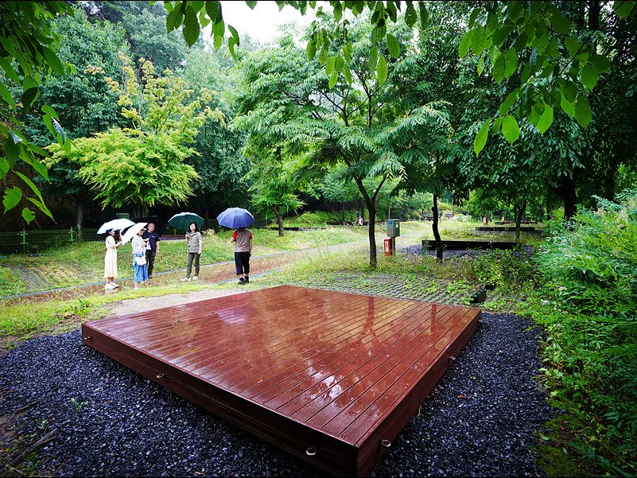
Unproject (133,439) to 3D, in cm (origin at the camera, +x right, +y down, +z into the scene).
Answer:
(-132, 144, 237)

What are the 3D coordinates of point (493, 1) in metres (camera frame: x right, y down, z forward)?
(0.73, -0.99, 1.36)

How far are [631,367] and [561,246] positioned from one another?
1.89 metres

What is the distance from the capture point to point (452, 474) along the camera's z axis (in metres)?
1.96

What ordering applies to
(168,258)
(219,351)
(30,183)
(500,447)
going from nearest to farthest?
1. (30,183)
2. (500,447)
3. (219,351)
4. (168,258)

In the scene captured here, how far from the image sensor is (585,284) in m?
2.88

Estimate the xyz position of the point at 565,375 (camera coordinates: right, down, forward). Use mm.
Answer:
(2158, 1196, 2835)

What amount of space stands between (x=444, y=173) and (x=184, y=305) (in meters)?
6.46

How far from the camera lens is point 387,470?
201 centimetres

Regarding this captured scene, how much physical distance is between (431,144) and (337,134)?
7.12 ft

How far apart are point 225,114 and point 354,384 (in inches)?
822

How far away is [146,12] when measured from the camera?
22480 mm

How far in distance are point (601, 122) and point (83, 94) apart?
58.1ft

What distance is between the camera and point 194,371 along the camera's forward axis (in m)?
2.66

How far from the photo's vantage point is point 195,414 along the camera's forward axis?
2671 millimetres

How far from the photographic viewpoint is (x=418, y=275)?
8287 mm

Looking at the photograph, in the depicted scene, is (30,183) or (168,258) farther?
(168,258)

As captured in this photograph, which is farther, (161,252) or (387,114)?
(161,252)

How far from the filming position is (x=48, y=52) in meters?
1.39

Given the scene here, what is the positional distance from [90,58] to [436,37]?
48.0 ft

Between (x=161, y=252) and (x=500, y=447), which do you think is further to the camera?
(x=161, y=252)

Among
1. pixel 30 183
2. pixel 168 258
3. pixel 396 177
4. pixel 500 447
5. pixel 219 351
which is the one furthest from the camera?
pixel 168 258

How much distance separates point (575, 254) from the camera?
2.94m
